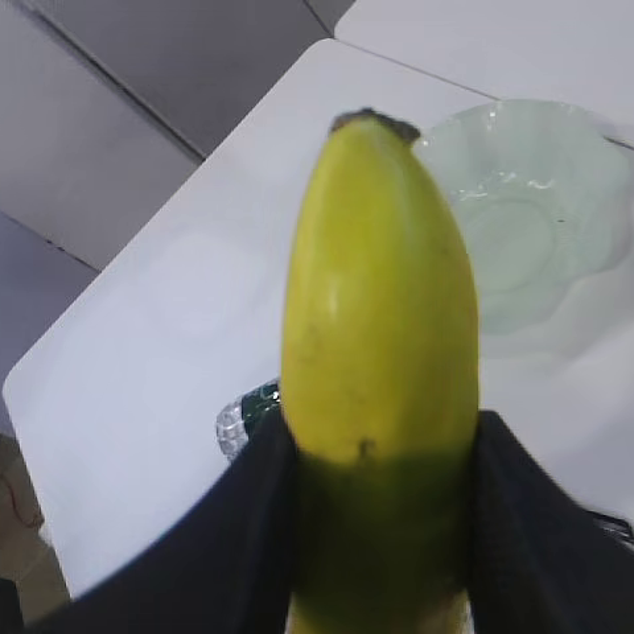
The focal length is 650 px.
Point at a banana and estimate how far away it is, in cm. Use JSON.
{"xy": [379, 336], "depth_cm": 8.9}
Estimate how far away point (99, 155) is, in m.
1.22
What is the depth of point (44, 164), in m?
1.16
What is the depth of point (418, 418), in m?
0.09
